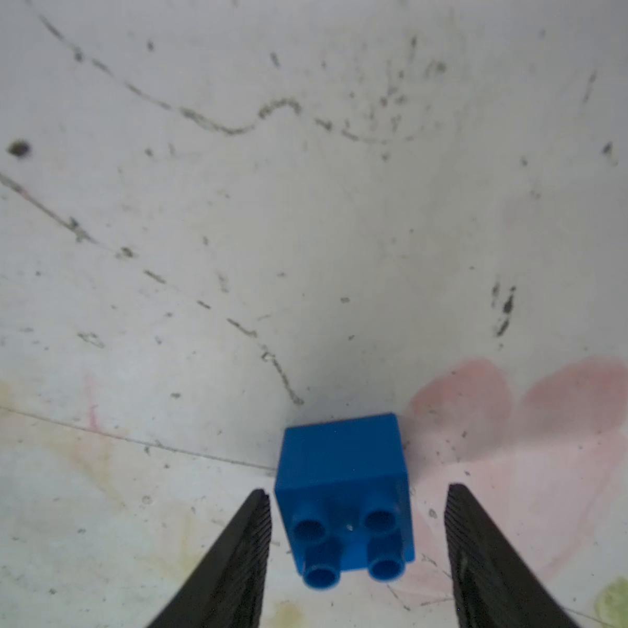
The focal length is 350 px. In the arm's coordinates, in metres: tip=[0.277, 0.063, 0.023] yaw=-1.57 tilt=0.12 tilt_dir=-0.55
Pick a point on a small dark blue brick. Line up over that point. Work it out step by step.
Small dark blue brick: pixel (344, 504)
Going straight down, the gripper lands at: (357, 507)
Error right in the image ≈ -0.003 m
Error up in the image ≈ 0.008 m
Image right, in the arm's axes = (cos(yaw), sin(yaw)) = (cos(-1.57), sin(-1.57)) = (0.001, -1.000)
Image up, in the arm's axes = (-sin(yaw), cos(yaw)) = (1.000, 0.001)
Move = error right × image right + error up × image up = -0.003 × (0.001, -1.000) + 0.008 × (1.000, 0.001) = (0.008, 0.003) m
Goal = tip + move = (0.277, 0.063) + (0.008, 0.003) = (0.285, 0.066) m
Distance to move = √(0.008² + 0.003²) = 0.009 m
Already lined up (within 0.02 m)? 0.009 < 0.02, so yes
